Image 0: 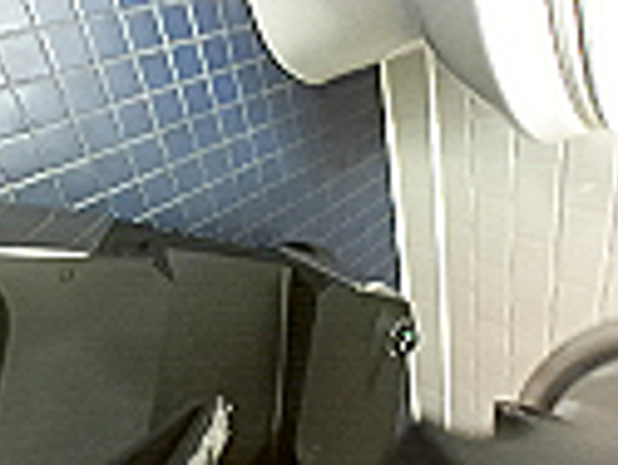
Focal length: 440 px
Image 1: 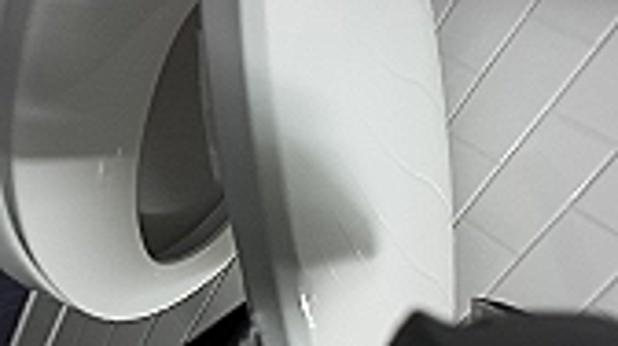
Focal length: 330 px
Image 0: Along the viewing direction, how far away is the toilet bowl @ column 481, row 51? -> 45.9 cm
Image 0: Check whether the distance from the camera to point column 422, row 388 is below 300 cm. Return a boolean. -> True
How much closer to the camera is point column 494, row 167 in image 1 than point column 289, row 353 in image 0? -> 8.8 cm
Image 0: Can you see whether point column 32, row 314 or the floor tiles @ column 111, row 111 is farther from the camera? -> The floor tiles @ column 111, row 111
